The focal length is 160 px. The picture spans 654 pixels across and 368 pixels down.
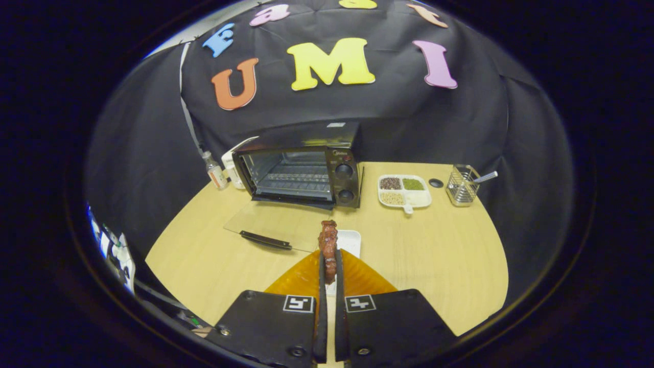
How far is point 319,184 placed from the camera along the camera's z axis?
0.512m

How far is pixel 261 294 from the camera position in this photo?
63 millimetres

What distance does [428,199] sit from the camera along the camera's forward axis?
1.383 feet

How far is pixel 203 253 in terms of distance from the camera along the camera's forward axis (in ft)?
1.154

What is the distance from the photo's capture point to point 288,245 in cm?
32.5

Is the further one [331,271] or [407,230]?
[407,230]

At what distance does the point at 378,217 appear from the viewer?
0.417m

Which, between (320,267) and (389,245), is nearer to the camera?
(320,267)

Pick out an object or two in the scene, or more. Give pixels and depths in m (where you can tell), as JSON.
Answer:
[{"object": "small white plate", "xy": [352, 240], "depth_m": 0.345}, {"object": "wooden table", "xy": [435, 255], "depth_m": 0.285}, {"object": "small bottle", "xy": [214, 171], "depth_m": 0.575}, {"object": "toaster oven", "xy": [301, 168], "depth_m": 0.593}, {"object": "wire utensil holder", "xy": [461, 186]}]

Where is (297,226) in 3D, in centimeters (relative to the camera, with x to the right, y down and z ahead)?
(-9.2, 12.3, 42.9)

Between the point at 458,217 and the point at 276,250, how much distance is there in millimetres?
502

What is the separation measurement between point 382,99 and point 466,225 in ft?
2.058

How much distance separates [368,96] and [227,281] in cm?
88.9

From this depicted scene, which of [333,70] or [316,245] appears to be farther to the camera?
[333,70]

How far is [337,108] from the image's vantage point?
0.648 meters

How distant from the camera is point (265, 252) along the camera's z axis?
362mm

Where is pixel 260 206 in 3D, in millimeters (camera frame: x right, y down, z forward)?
(-238, 78, 510)

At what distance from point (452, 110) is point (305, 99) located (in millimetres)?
692
